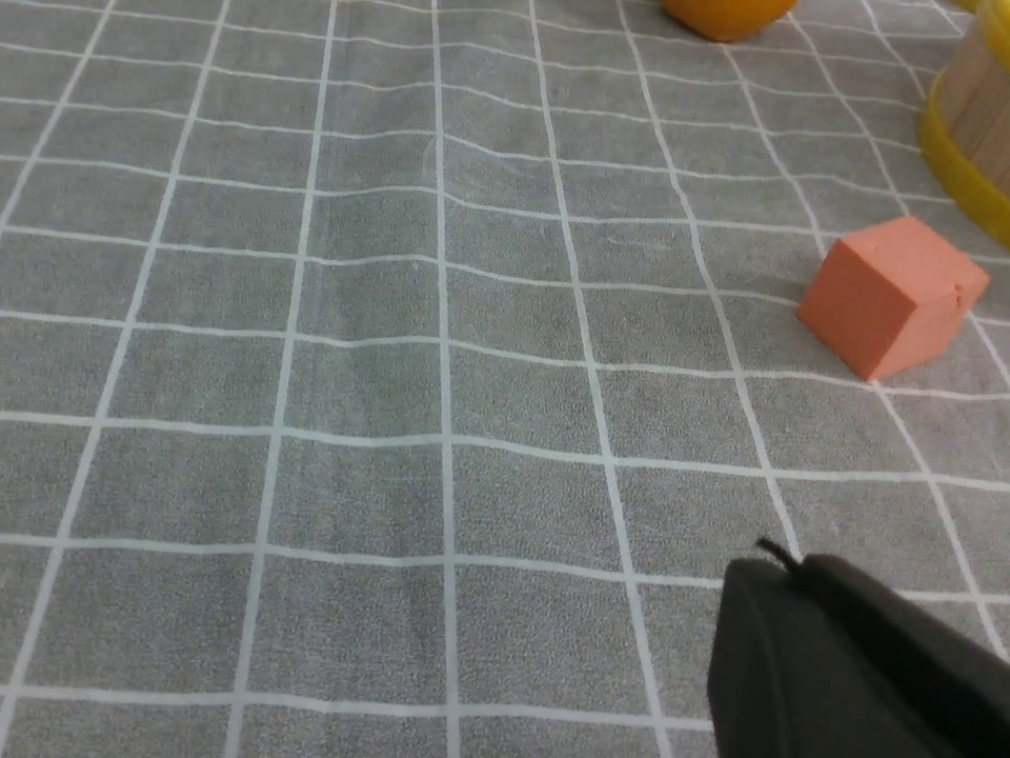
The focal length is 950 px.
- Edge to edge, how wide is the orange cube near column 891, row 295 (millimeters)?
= 52
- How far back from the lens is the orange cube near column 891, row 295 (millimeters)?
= 299
